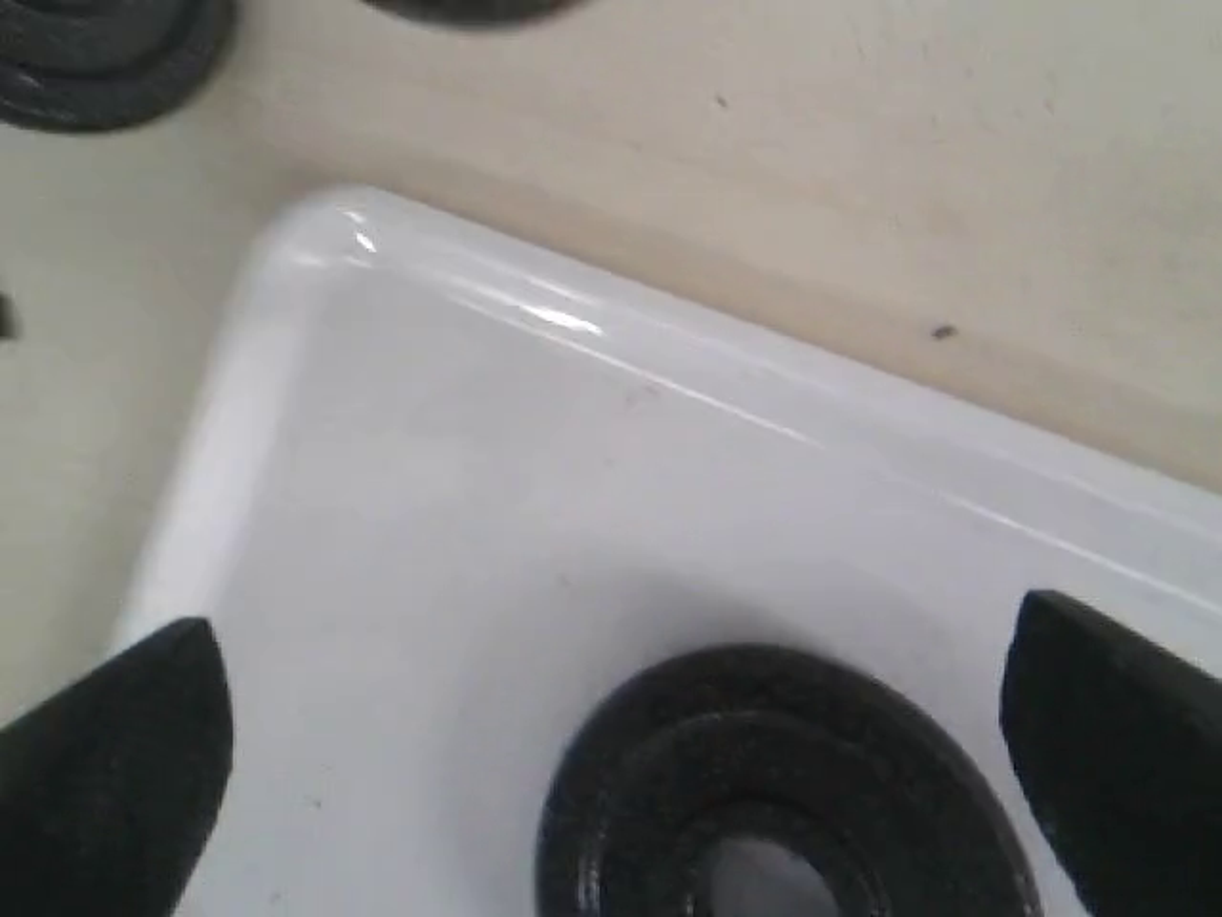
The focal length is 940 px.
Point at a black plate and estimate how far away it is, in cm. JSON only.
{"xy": [783, 812], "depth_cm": 17.1}
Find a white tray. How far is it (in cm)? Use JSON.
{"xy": [442, 497], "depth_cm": 21.6}
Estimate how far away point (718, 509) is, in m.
0.194
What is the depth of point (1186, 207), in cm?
17.1
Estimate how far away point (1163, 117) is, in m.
0.174
